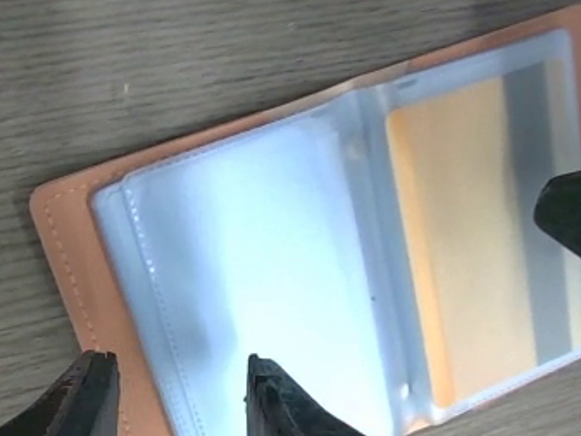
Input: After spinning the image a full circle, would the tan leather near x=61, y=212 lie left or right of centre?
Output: left
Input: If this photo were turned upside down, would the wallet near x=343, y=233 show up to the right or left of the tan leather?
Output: left
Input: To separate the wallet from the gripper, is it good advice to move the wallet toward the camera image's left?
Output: no
